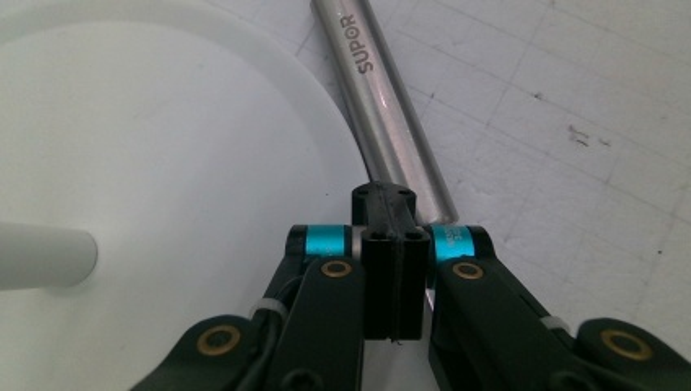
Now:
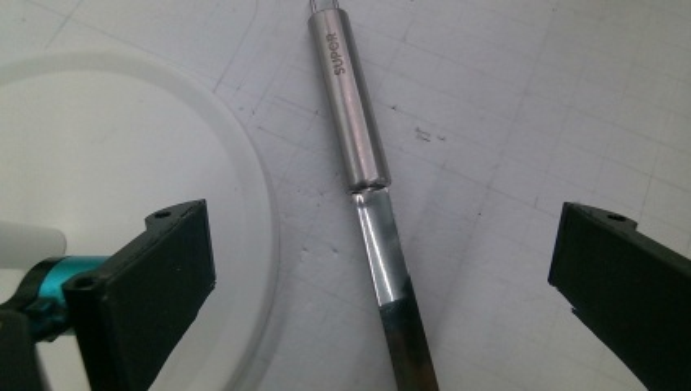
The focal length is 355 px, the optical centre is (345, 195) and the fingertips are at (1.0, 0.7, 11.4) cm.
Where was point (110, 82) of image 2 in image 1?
[160, 38]
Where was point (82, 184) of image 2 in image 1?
[121, 173]
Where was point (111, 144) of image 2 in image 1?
[161, 120]
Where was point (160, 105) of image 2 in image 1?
[226, 70]
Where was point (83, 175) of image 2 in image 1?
[124, 160]
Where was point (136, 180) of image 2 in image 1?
[192, 170]
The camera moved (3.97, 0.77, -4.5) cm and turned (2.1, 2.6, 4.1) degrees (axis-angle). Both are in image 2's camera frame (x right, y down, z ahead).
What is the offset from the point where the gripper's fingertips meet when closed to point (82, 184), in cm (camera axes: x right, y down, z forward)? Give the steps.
Match in image 1: (121, 173)
Lens distortion: small
With the camera's turn undone = (121, 173) rotated by (-2.1, -2.6, -4.1) degrees = (97, 203)
Parallax in y = 203 - 184 = 19 px
Pixels from centre = 203 - 195 = 8 px
Depth = (focal length · move down - pixels from centre · move ahead) / parallax = (355 · 0.77 - 8 · (-4.5)) / 19 = (273.35 - (-36)) / 19 = 309.35 / 19 = 16.3 cm
Right of the camera = (x - centre x) · depth / focal length = (82 - 345) · 16.3 / 355 = -12.1 cm
Down from the camera = (y - centre y) · depth / focal length = (184 - 195) · 16.3 / 355 = -0.5 cm
From the fingertips = (right, down, depth) - fingertips = (-12.1, -0.5, 16.3) - (1.0, 0.7, 11.4) = (-13.1, -1.2, 4.9) cm
Is that point where the fingertips would close? no
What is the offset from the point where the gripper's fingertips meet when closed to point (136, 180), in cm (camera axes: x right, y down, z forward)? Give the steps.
Match in image 1: (192, 170)
Lens distortion: small
With the camera's turn undone = (192, 170) rotated by (-2.1, -2.6, -4.1) degrees = (172, 194)
Parallax in x = 172 - 136 = 36 px
Pixels from centre = 172 - 345 = -173 px
Depth = (focal length · move right - pixels from centre · move ahead) / parallax = (355 · 3.97 - (-173) · (-4.5)) / 36 = (1409.35 - 778.5) / 36 = 630.85 / 36 = 17.5 cm
Right of the camera = (x - centre x) · depth / focal length = (136 - 345) · 17.5 / 355 = -10.3 cm
Down from the camera = (y - centre y) · depth / focal length = (180 - 195) · 17.5 / 355 = -0.7 cm
From the fingertips = (right, down, depth) - fingertips = (-10.3, -0.7, 17.5) - (1.0, 0.7, 11.4) = (-11.3, -1.4, 6.1) cm
Is that point where the fingertips would close? no
